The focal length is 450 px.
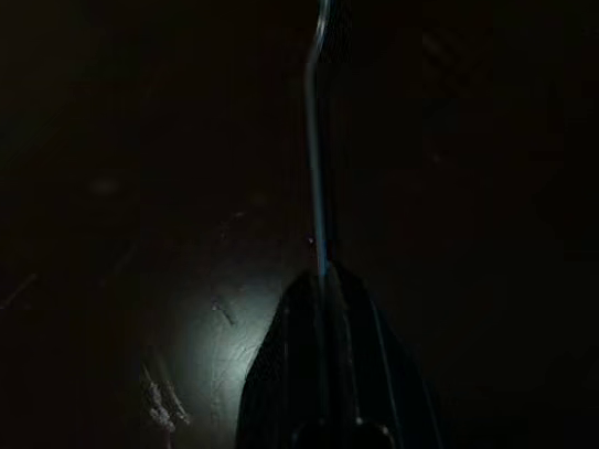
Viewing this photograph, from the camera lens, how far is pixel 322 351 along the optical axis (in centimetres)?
7.7

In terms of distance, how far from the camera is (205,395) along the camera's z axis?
0.12 meters

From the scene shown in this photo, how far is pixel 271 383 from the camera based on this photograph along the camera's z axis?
0.236 ft

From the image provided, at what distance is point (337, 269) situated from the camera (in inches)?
3.82

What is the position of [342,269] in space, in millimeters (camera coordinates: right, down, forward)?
(9, 10, 97)

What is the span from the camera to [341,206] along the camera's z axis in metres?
0.12

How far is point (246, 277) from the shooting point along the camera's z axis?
0.12 metres

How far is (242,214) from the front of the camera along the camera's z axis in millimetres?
127

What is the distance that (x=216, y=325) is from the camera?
12.1cm

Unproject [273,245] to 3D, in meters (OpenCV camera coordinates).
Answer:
(-0.008, 0.006, 0.124)

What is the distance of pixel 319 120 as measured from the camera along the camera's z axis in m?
0.12
